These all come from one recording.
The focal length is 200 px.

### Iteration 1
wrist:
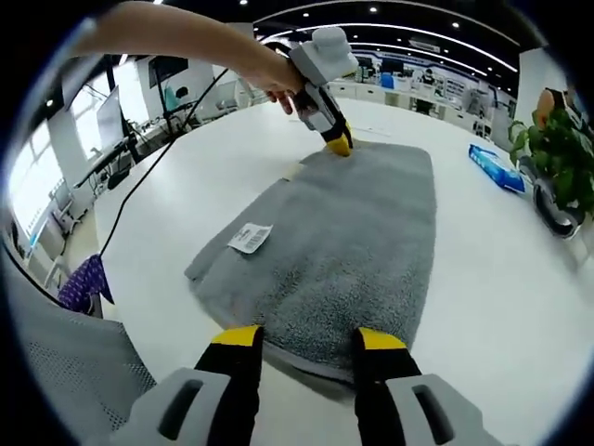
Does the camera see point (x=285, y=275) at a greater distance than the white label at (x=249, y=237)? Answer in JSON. {"value": false}
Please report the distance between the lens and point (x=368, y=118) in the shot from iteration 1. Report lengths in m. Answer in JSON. {"value_m": 0.523}
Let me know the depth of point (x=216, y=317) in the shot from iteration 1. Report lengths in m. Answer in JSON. {"value_m": 0.135}

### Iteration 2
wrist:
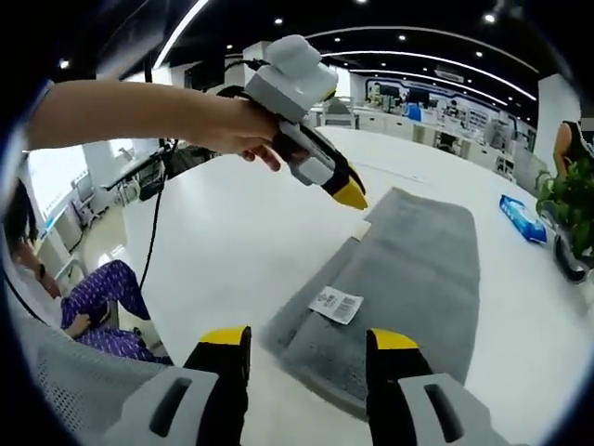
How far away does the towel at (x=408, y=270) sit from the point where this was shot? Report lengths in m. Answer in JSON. {"value_m": 0.203}
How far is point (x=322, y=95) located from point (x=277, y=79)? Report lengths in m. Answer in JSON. {"value_m": 0.042}
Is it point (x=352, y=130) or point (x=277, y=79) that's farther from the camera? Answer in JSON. {"value": "point (x=352, y=130)"}
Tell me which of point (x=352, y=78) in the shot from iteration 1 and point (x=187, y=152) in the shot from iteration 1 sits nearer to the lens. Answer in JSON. {"value": "point (x=187, y=152) in the shot from iteration 1"}
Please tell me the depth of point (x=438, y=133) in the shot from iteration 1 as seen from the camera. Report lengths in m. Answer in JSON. {"value_m": 0.475}
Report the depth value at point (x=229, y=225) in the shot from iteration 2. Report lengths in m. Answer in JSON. {"value_m": 0.309}
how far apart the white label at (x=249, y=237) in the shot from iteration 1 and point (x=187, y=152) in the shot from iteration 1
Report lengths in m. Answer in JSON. {"value_m": 0.437}
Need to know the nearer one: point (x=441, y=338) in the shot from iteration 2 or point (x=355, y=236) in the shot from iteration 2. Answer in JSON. {"value": "point (x=441, y=338) in the shot from iteration 2"}
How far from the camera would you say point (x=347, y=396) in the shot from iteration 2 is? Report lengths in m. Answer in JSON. {"value_m": 0.117}
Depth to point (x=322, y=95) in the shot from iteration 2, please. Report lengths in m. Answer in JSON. {"value_m": 0.136}
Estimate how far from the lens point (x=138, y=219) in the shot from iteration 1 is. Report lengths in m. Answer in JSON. {"value_m": 0.235}
